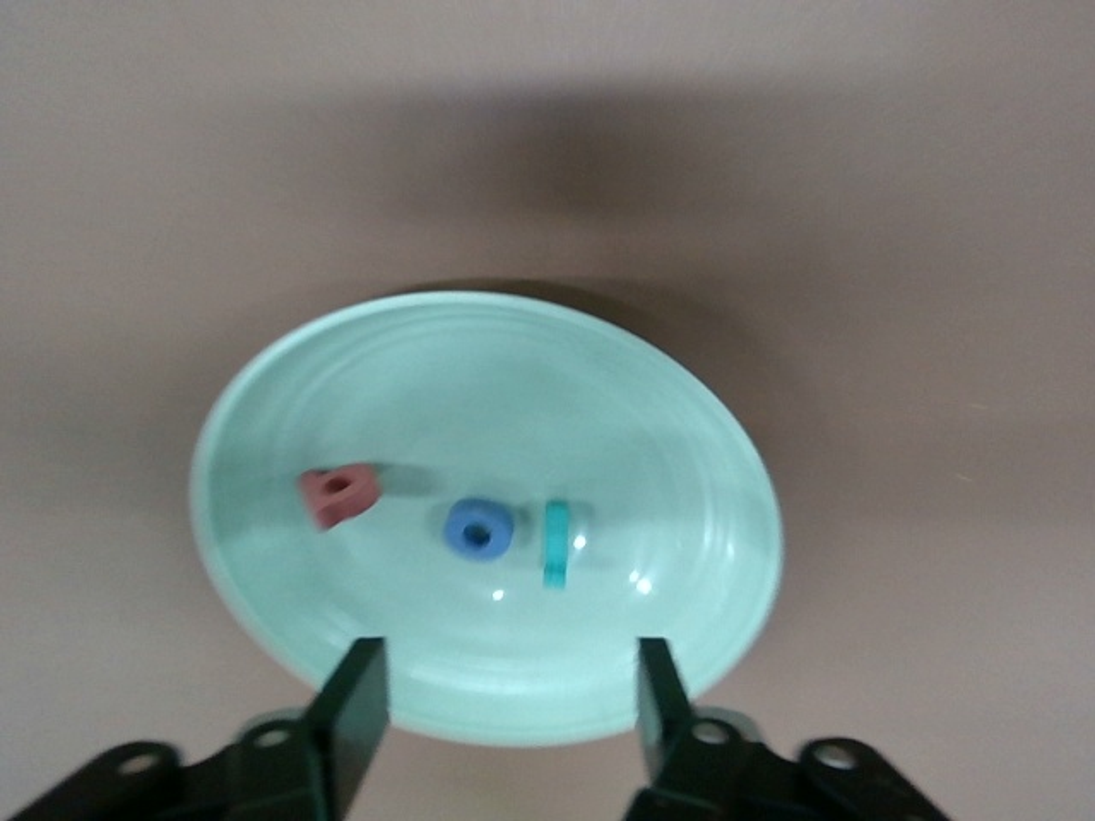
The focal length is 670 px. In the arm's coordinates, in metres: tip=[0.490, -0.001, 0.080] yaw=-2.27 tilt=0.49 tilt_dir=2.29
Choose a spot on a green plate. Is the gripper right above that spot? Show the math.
Green plate: at (343, 361)
Where the gripper would land: (541, 468)
Offset right in the picture ≈ -0.062 m
Offset up in the picture ≈ 0.043 m
Picture right, in the arm's axes = (cos(yaw), sin(yaw)) = (cos(-2.27), sin(-2.27)) = (-0.644, -0.765)
Picture up, in the arm's axes = (-sin(yaw), cos(yaw)) = (0.765, -0.644)
Move = offset right × picture right + offset up × picture up = -0.062 × (-0.644, -0.765) + 0.043 × (0.765, -0.644) = (0.073, 0.020) m
Goal = tip + move = (0.490, -0.001) + (0.073, 0.020) = (0.563, 0.019) m
Length of the move = √(0.073² + 0.020²) = 0.076 m
Lined up (within 0.02 m)? 0.076 ≥ 0.02, so no
